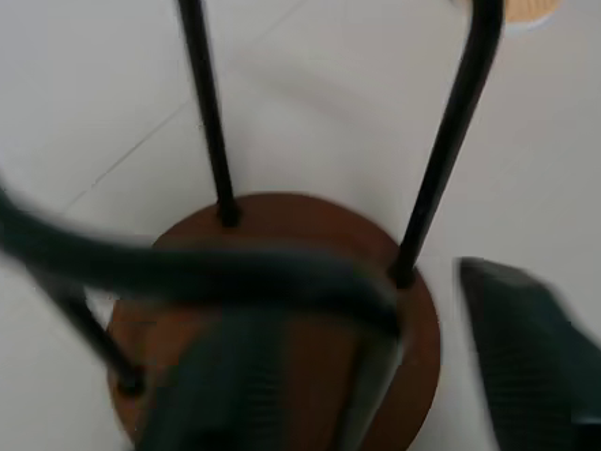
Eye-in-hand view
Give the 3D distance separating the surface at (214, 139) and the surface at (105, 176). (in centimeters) About 8.9 centimeters, straight-line.
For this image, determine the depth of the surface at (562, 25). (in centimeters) Approximately 28.5 centimeters.
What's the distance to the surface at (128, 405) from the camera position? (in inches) Around 6.3 inches.
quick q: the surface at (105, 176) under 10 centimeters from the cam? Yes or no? no
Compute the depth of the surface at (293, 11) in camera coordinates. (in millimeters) Its depth is about 285 millimeters.
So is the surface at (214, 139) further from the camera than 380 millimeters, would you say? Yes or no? no
